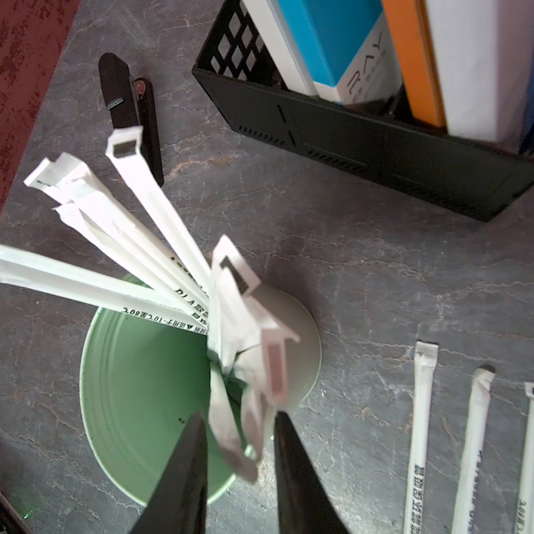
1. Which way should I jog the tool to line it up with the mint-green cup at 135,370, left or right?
Left.
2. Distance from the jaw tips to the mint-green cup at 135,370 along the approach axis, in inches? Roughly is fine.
3in.
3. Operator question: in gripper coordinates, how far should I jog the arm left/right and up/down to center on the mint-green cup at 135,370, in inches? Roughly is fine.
Left by 3in and down by 2in.
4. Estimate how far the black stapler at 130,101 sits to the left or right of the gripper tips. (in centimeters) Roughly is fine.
Left by 13cm.
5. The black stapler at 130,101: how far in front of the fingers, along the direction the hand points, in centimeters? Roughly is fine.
32cm.
